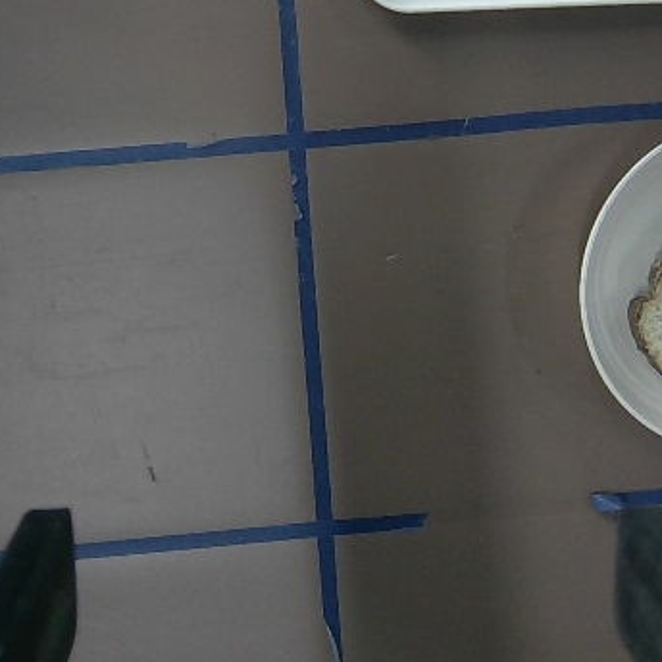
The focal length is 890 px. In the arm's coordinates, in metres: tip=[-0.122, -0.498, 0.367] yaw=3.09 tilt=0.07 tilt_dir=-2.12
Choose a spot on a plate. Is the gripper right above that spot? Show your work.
Plate: at (611, 305)
Going straight down, the gripper lands at: (274, 277)
Error right in the picture: about 0.197 m
Error up in the picture: about -0.020 m
Picture right, in the arm's axes = (cos(yaw), sin(yaw)) = (cos(3.09), sin(3.09)) = (-0.999, 0.052)
Picture up, in the arm's axes = (-sin(yaw), cos(yaw)) = (-0.052, -0.999)
Move = error right * picture right + error up * picture up = 0.197 * (-0.999, 0.052) + (-0.020) * (-0.052, -0.999) = (-0.196, 0.030) m
Target = tip + move = (-0.122, -0.498) + (-0.196, 0.030) = (-0.318, -0.468) m
Distance to move = sqrt((-0.196)^2 + 0.030^2) = 0.198 m
Lined up (within 0.02 m)? 0.198 >= 0.02, so no
